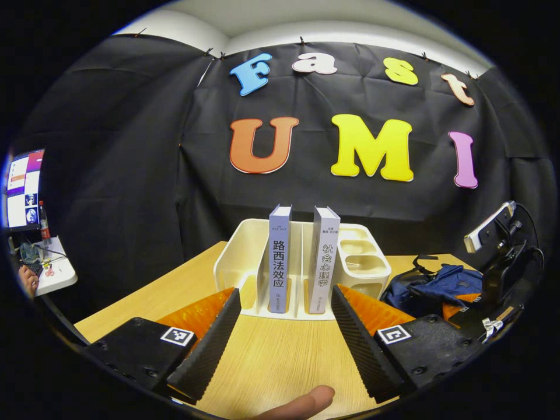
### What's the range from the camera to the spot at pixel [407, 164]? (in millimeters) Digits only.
583

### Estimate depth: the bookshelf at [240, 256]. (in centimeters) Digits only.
45.9

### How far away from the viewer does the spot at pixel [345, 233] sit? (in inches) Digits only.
17.7

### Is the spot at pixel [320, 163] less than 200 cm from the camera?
yep

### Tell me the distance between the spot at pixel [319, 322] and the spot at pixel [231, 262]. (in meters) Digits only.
0.247

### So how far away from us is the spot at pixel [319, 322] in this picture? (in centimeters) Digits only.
30.2

